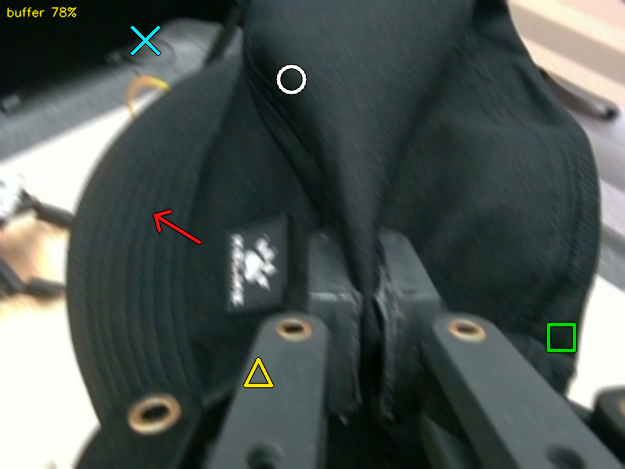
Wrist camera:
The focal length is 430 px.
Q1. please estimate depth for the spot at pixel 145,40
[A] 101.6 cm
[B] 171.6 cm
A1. B

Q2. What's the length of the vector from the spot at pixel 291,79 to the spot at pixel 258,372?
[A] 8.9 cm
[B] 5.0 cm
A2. A

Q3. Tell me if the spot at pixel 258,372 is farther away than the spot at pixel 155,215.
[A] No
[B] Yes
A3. A

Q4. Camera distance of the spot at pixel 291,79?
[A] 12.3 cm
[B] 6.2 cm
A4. A

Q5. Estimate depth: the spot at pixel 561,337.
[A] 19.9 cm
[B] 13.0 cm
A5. B

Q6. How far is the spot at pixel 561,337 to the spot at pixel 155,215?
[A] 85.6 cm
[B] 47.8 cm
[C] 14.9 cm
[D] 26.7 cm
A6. C

